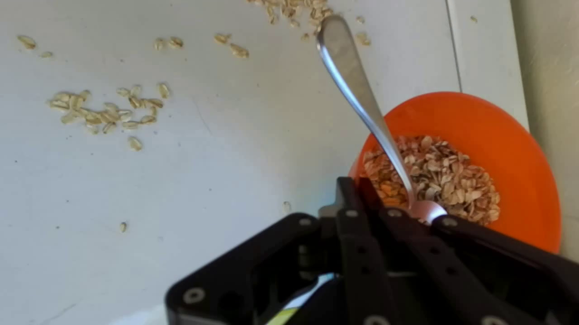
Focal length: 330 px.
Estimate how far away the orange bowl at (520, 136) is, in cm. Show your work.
Real size ~ 10.2 cm
Opposite edges: (420, 95), (560, 229)
Size in the image = sqrt((560 - 420)**2 + (229 - 95)**2) = 194 px
Depth = focal length * real size / size in the image = 330 * 10.2 / 194 = 17.4 cm
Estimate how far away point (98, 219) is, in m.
0.22
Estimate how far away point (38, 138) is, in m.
0.21
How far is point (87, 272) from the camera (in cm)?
21.7
